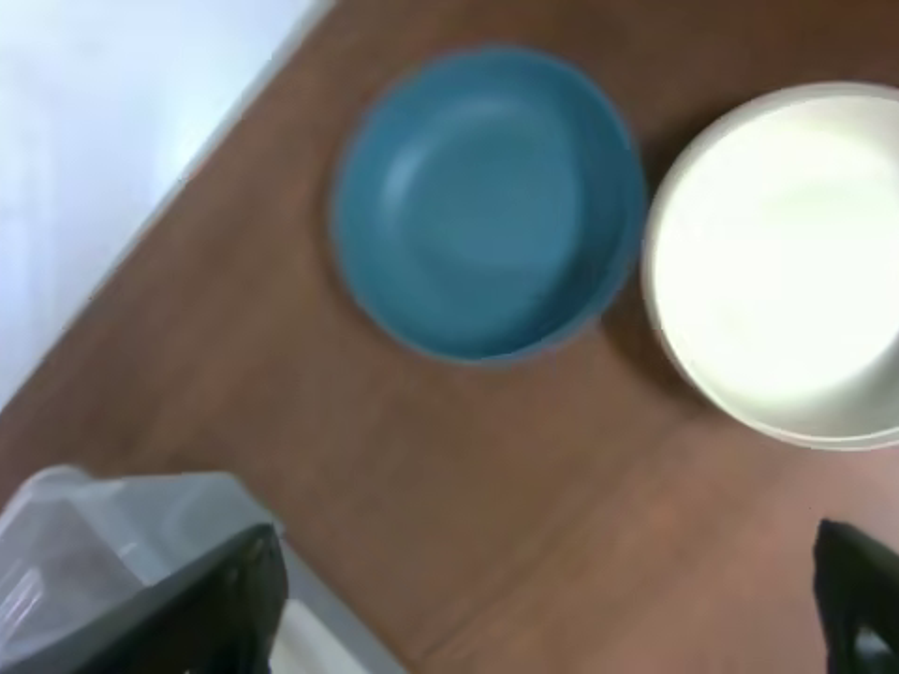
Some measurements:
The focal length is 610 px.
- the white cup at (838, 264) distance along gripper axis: 30 centimetres
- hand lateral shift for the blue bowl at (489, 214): left: 4 centimetres
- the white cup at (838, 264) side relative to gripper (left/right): right
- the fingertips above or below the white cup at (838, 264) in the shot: below
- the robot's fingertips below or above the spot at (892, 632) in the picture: above
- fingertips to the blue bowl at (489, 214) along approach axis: 36 centimetres
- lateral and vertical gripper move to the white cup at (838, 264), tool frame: right: 19 centimetres and down: 5 centimetres
